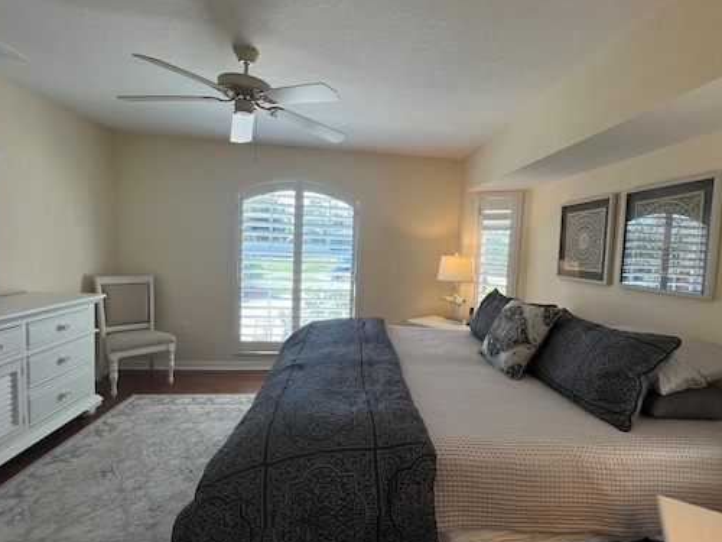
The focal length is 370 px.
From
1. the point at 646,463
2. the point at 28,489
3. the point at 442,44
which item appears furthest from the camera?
the point at 28,489

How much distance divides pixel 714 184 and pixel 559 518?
165cm

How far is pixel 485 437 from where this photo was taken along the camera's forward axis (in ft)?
4.37

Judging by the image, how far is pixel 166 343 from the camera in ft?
12.4

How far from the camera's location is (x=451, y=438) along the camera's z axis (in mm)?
1325

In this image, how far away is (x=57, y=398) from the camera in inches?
108

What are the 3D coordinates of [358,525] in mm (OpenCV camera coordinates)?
(3, 783, 1146)

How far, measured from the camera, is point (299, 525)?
1.15m

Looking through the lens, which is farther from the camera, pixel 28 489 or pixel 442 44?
pixel 28 489

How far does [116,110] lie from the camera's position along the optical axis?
337cm

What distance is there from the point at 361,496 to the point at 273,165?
3.64 meters

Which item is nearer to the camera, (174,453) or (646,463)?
(646,463)

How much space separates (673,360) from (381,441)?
1314 millimetres

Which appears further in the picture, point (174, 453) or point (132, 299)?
point (132, 299)

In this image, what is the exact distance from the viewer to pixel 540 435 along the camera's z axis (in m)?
1.34

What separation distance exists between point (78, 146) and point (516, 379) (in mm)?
4072

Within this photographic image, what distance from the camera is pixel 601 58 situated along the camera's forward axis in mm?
1761

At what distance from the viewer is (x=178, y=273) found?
4219mm

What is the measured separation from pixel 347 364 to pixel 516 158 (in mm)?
2006

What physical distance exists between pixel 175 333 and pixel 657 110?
14.8 ft

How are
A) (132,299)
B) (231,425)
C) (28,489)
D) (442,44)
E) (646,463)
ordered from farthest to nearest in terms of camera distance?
(132,299) → (231,425) → (28,489) → (442,44) → (646,463)

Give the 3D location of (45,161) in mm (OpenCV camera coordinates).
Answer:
(-2461, -869, 3247)

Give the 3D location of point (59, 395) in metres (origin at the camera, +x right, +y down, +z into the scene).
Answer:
(-2.02, 0.85, 2.77)
